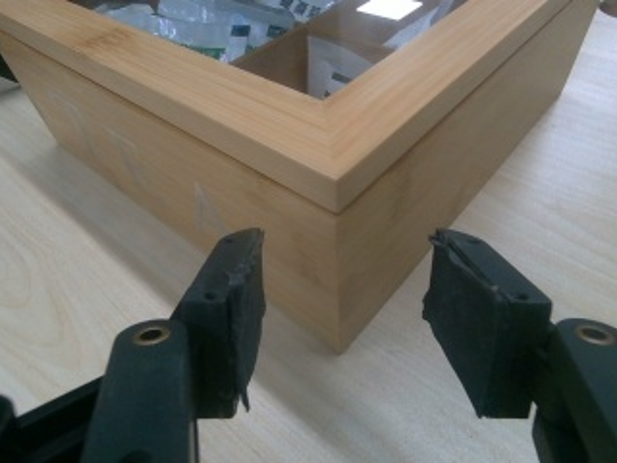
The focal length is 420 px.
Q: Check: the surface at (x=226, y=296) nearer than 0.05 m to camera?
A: Nope.
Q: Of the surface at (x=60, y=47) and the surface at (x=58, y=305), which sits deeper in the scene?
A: The surface at (x=58, y=305).
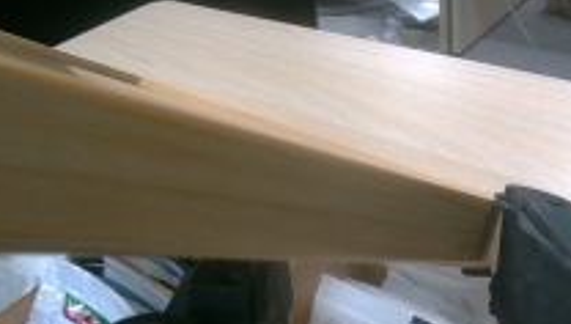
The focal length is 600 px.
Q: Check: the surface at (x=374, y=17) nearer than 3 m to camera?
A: Yep.
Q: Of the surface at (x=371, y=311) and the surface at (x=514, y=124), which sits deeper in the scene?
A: The surface at (x=514, y=124).
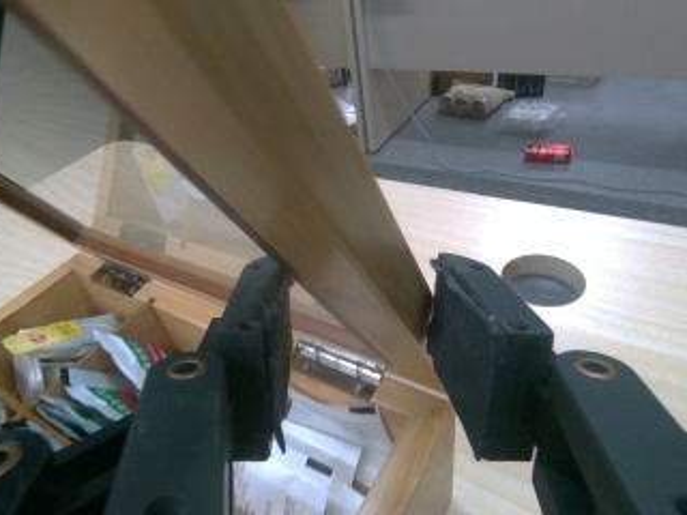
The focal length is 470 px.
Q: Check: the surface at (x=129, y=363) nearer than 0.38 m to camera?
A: Yep.
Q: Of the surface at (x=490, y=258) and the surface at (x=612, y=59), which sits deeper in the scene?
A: The surface at (x=612, y=59).
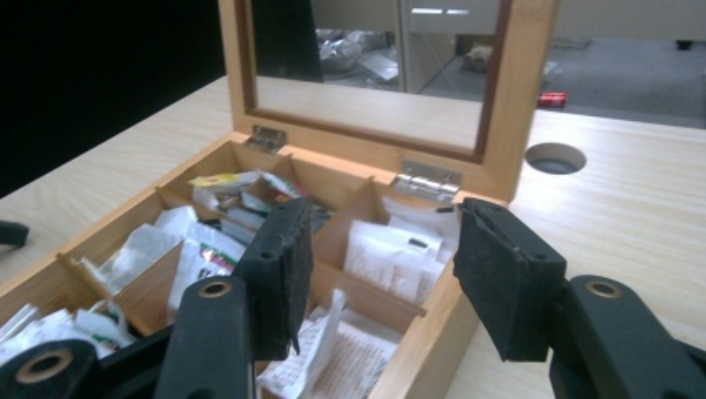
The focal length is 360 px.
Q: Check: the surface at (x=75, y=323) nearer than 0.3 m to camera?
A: Yep.
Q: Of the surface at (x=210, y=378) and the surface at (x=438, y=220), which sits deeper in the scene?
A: The surface at (x=438, y=220).
